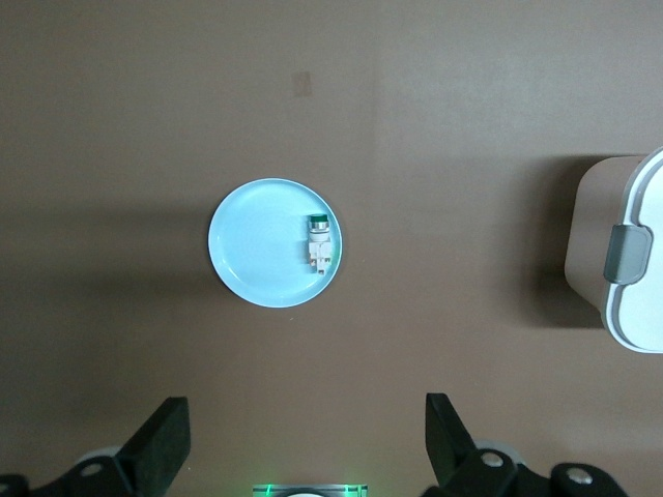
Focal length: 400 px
From the wrist cam's point of view, where is the light blue plate at (259, 227) relative to the gripper's aim, horizontally and vertically?
[A] right 96 millimeters, up 63 millimeters
[B] right 96 millimeters, down 63 millimeters
[C] left 96 millimeters, up 63 millimeters
[D] left 96 millimeters, down 63 millimeters
[C]
Project the fingertip-to-light blue plate at (259, 227) vector onto the approach axis: how long is it?
[A] 408 millimeters
[B] 247 millimeters
[C] 676 millimeters
[D] 149 millimeters
[A]
